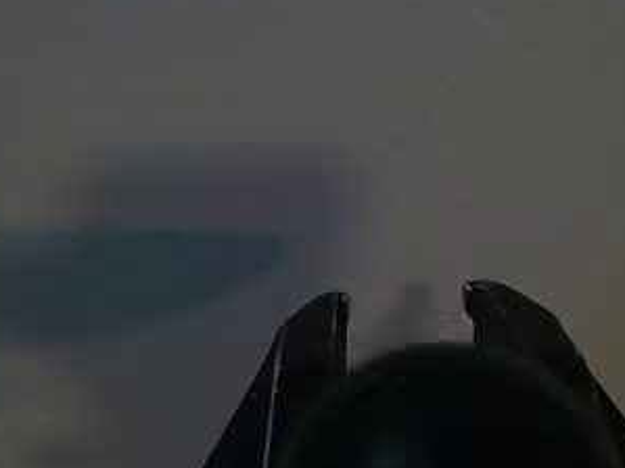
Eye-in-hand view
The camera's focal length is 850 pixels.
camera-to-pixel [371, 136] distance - 8 inches
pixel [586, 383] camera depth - 3 inches
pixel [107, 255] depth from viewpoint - 9 inches
